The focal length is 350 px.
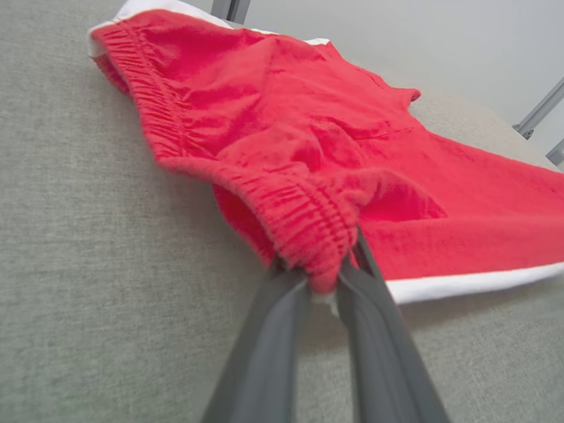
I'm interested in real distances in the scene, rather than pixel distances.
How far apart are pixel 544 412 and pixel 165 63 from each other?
282 mm

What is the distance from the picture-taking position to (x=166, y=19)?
19.6 centimetres

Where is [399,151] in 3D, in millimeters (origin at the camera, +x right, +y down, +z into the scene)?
(90, -46, 250)

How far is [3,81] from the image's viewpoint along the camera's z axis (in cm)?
17.9

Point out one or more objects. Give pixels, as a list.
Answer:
- elastic waistband (312,229)

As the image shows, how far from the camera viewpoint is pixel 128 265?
142 millimetres

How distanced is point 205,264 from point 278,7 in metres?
0.625

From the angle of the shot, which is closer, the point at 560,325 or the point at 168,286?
the point at 168,286

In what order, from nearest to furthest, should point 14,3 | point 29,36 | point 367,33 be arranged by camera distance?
point 29,36
point 14,3
point 367,33

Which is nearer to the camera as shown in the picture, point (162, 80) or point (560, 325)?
point (162, 80)

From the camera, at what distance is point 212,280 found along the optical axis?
0.492ft

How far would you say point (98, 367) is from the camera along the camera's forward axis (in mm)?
120

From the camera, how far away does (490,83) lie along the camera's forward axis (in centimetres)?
87.8

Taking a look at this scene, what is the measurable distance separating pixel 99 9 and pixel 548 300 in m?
0.394

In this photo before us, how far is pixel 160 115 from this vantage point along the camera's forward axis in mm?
165

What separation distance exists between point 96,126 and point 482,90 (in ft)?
3.349

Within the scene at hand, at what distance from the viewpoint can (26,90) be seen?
180mm

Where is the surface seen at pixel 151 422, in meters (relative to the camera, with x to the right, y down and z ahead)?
(-0.041, 0.068, 0.116)
